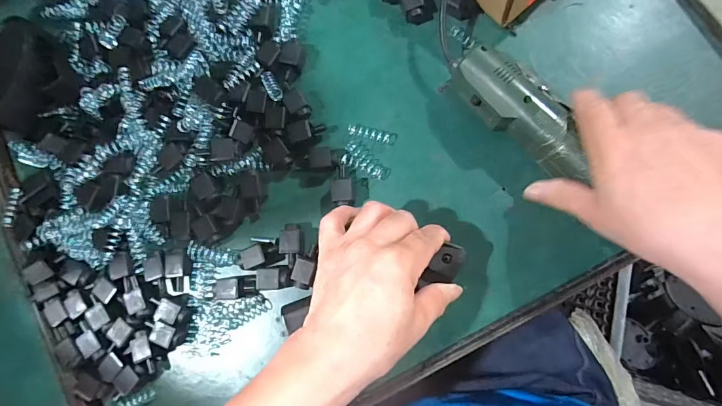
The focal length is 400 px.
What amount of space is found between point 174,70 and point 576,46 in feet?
1.201

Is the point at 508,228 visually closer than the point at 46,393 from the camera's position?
Yes

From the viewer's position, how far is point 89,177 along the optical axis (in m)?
0.374

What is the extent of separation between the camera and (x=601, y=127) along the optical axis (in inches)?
10.42

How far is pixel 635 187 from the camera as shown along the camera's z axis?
0.239 m

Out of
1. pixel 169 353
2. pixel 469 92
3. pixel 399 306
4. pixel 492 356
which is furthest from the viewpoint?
pixel 492 356

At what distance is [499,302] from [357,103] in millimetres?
214

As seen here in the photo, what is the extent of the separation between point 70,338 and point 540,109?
1.454 ft

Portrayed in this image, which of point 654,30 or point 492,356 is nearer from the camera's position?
point 654,30

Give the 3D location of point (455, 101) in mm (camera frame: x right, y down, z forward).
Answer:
(83, -89, 348)

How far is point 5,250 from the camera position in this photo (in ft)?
1.282

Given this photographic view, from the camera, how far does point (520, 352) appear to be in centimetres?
42.2

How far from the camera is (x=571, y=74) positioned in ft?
1.122

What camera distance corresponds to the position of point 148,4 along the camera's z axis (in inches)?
15.47

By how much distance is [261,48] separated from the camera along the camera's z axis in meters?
0.374

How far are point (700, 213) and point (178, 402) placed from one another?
0.407 metres

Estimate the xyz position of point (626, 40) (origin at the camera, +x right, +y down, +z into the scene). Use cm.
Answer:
(22.6, -13.7, 33.5)

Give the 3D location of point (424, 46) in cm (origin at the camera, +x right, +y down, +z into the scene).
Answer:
(5.8, -14.3, 36.2)

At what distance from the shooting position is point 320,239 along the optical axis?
0.299 m

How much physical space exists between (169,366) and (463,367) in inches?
11.77

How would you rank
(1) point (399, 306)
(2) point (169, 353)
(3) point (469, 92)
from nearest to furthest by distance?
(1) point (399, 306) → (3) point (469, 92) → (2) point (169, 353)

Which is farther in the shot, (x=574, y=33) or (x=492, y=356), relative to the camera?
(x=492, y=356)

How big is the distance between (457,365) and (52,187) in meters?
0.450
